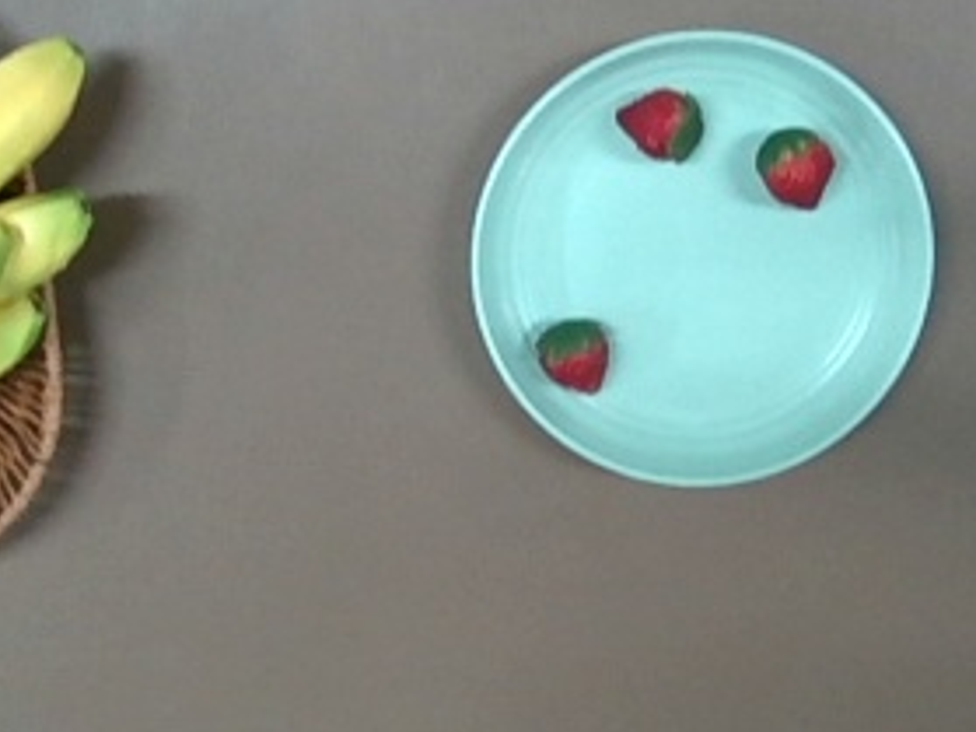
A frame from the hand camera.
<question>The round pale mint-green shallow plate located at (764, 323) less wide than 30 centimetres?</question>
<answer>Yes.</answer>
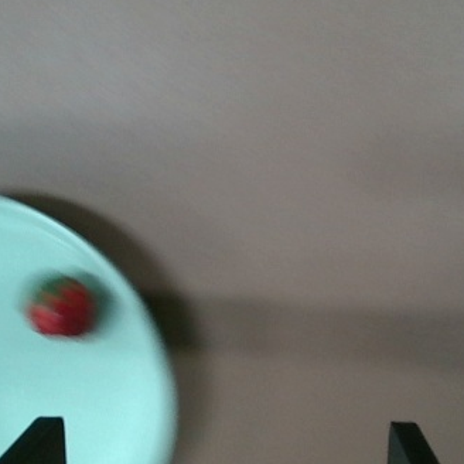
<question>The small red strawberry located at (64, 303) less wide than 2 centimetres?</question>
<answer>No.</answer>
